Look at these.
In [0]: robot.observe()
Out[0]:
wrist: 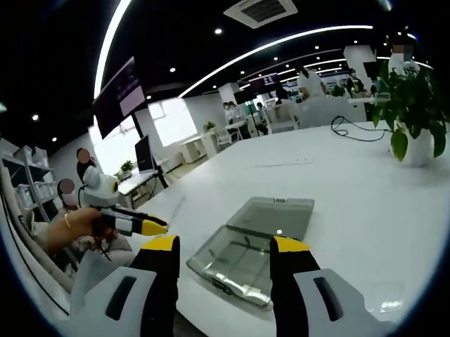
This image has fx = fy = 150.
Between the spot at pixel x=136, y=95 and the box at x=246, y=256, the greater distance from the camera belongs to the spot at pixel x=136, y=95.
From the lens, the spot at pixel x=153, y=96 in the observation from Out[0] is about 435 centimetres away.
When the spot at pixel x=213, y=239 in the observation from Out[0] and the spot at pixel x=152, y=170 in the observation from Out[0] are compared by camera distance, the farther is the spot at pixel x=152, y=170 in the observation from Out[0].
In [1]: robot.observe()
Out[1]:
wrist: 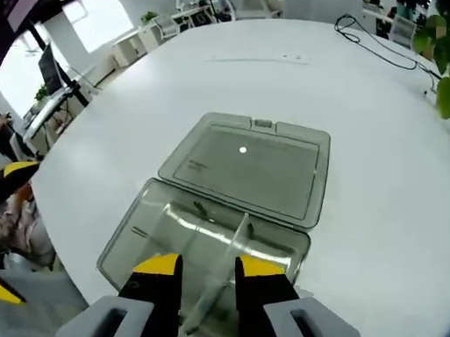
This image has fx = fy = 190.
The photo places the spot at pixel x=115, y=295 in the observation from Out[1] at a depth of 15 centimetres.
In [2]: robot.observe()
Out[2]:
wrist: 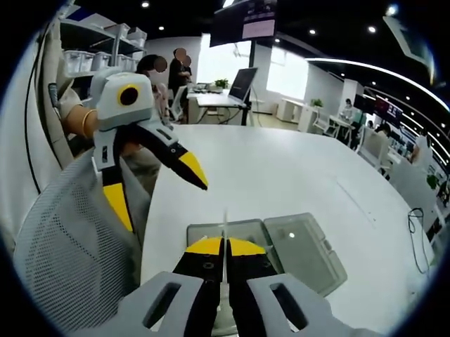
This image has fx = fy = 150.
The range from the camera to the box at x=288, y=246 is 20 centimetres.
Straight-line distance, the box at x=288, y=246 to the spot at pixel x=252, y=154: 35 centimetres.
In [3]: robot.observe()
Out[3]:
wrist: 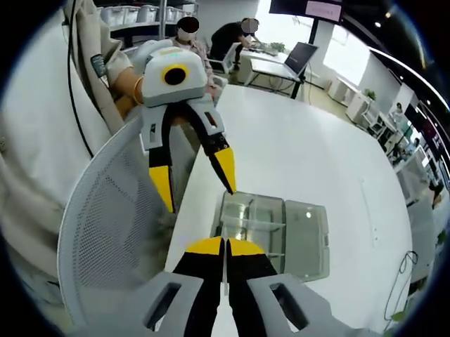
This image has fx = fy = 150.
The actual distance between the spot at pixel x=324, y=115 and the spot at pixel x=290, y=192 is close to 59 centimetres.
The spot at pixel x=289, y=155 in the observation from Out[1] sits 18 centimetres from the camera.
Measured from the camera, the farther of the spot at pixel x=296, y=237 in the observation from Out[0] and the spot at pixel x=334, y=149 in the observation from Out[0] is the spot at pixel x=334, y=149 in the observation from Out[0].
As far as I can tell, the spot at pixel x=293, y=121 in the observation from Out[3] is 52 centimetres from the camera.
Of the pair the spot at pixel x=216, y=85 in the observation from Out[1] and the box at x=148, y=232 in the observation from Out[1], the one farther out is the spot at pixel x=216, y=85 in the observation from Out[1].
